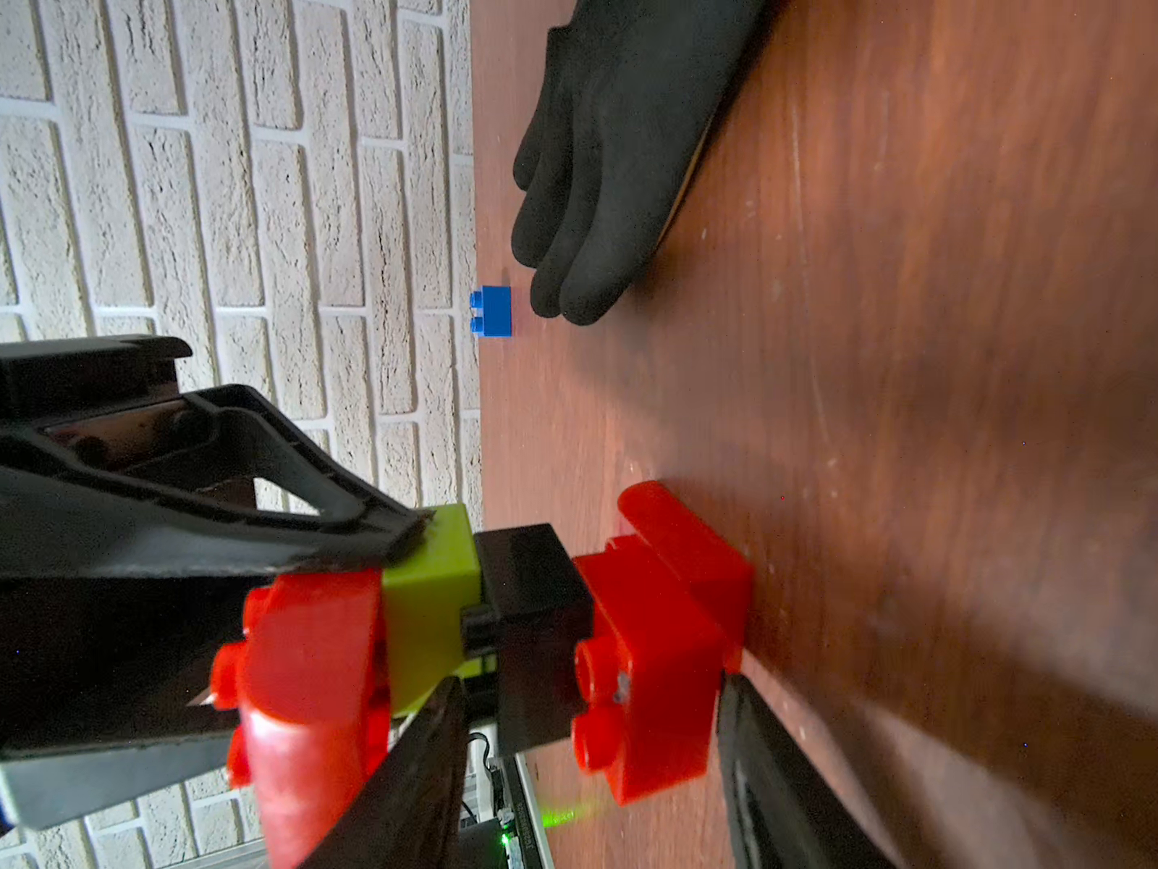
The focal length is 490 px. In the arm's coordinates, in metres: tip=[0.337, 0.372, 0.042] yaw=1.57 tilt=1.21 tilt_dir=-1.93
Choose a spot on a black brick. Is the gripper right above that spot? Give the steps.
Black brick: pixel (529, 594)
Where the gripper would land: (601, 704)
Gap right in the image ≈ -0.014 m
Gap up in the image ≈ 0.017 m
Image right, in the arm's axes = (cos(yaw), sin(yaw)) = (cos(1.57), sin(1.57)) = (0.001, 1.000)
Image up, in the arm's axes = (-sin(yaw), cos(yaw)) = (-1.000, 0.001)
Move = gap right × image right + gap up × image up = -0.014 × (0.001, 1.000) + 0.017 × (-1.000, 0.001) = (-0.017, -0.014) m
Goal = tip + move = (0.337, 0.372) + (-0.017, -0.014) = (0.320, 0.358) m
Distance to move = √((-0.017)² + (-0.014)²) = 0.022 m
Lined up (within 0.02 m)? 0.022 ≥ 0.02, so no
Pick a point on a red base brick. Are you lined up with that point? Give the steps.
Red base brick: pixel (650, 678)
Where the gripper would land: (601, 704)
Gap right in the image ≈ 0.010 m
Gap up in the image ≈ 0.010 m
Image right, in the arm's axes = (cos(yaw), sin(yaw)) = (cos(1.57), sin(1.57)) = (0.001, 1.000)
Image up, in the arm's axes = (-sin(yaw), cos(yaw)) = (-1.000, 0.001)
Move = gap right × image right + gap up × image up = 0.010 × (0.001, 1.000) + 0.010 × (-1.000, 0.001) = (-0.010, 0.010) m
Goal = tip + move = (0.337, 0.372) + (-0.010, 0.010) = (0.327, 0.382) m
Distance to move = √((-0.010)² + 0.010²) = 0.014 m
Lined up (within 0.02 m)? 0.014 < 0.02, so yes
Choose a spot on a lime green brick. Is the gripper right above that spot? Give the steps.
Lime green brick: pixel (431, 594)
Where the gripper would land: (601, 704)
Gap right in the image ≈ -0.028 m
Gap up in the image ≈ 0.014 m
Image right, in the arm's axes = (cos(yaw), sin(yaw)) = (cos(1.57), sin(1.57)) = (0.001, 1.000)
Image up, in the arm's axes = (-sin(yaw), cos(yaw)) = (-1.000, 0.001)
Move = gap right × image right + gap up × image up = -0.028 × (0.001, 1.000) + 0.014 × (-1.000, 0.001) = (-0.014, -0.028) m
Goal = tip + move = (0.337, 0.372) + (-0.014, -0.028) = (0.323, 0.344) m
Distance to move = √((-0.014)² + (-0.028)²) = 0.031 m
Lined up (within 0.02 m)? 0.031 ≥ 0.02, so no
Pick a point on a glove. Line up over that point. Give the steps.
Glove: pixel (619, 150)
Where the gripper would land: (601, 704)
Gap right in the image ≈ -0.022 m (as if seen from straight overhead; perspective puts the point's pixel right of the landing spot)
Gap up in the image ≈ 0.105 m
Image right, in the arm's axes = (cos(yaw), sin(yaw)) = (cos(1.57), sin(1.57)) = (0.001, 1.000)
Image up, in the arm's axes = (-sin(yaw), cos(yaw)) = (-1.000, 0.001)
Move = gap right × image right + gap up × image up = -0.022 × (0.001, 1.000) + 0.105 × (-1.000, 0.001) = (-0.105, -0.022) m
Goal = tip + move = (0.337, 0.372) + (-0.105, -0.022) = (0.232, 0.350) m
Distance to move = √((-0.105)² + (-0.022)²) = 0.107 m
Lined up before the move (within 0.02 m)? 0.107 ≥ 0.02, so no
